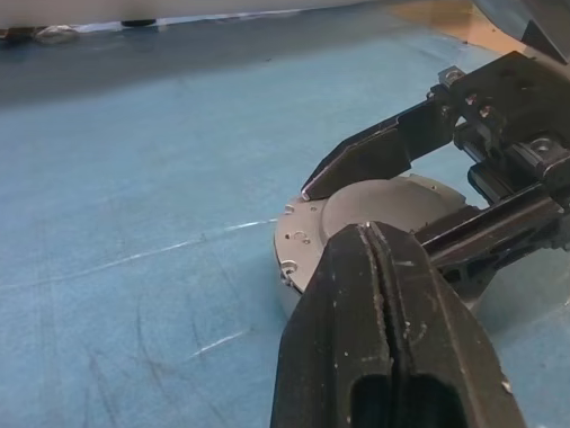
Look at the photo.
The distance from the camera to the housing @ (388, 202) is 18 centimeters.
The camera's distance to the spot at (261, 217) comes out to 26 centimeters.
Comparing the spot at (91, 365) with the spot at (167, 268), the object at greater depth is the spot at (167, 268).
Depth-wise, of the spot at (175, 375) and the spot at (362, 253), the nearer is the spot at (362, 253).
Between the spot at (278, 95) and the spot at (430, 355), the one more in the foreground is the spot at (430, 355).
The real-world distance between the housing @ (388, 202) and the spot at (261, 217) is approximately 9 centimeters.
